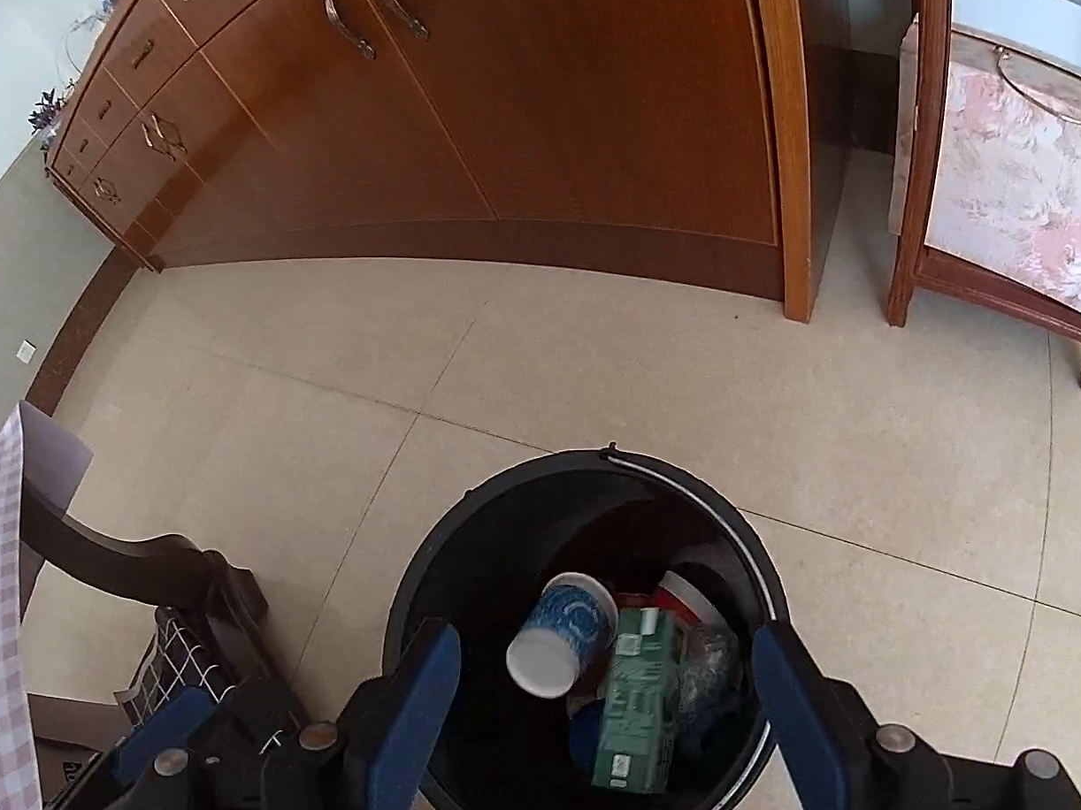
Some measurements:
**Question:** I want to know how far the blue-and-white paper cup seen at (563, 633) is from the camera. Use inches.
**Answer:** 15.1in

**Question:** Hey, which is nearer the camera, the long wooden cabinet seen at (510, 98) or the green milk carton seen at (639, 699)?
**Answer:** the green milk carton

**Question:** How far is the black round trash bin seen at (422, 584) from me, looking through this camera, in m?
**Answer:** 0.327m

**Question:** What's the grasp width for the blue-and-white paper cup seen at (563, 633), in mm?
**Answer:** 59mm

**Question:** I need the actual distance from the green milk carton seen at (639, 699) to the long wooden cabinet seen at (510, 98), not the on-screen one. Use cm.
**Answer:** 57.6cm

